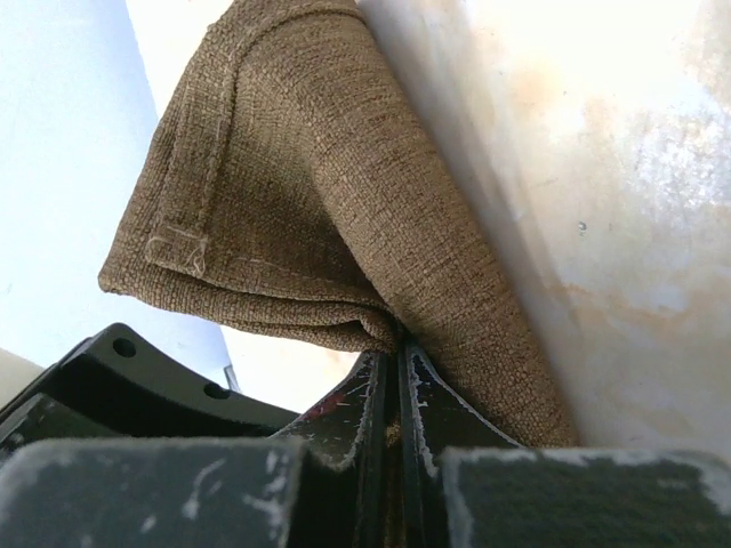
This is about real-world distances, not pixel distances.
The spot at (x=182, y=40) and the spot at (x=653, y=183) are 32 centimeters apart.
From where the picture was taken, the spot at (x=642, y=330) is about 8 centimeters away.
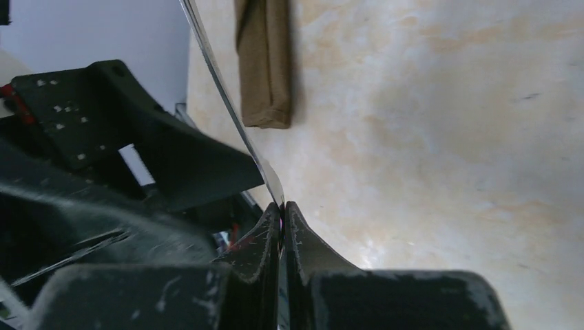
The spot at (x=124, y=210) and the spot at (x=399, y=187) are 18 centimeters apart.
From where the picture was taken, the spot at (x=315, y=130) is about 28 centimeters away.
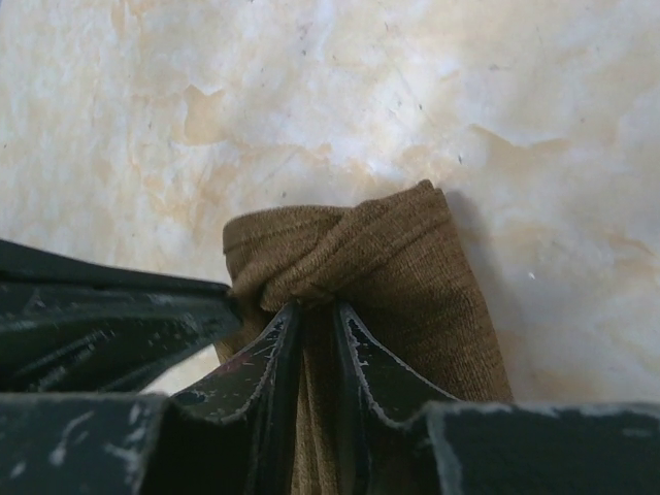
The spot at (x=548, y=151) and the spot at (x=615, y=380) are 6 centimeters apart.
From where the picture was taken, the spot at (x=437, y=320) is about 13 centimeters away.
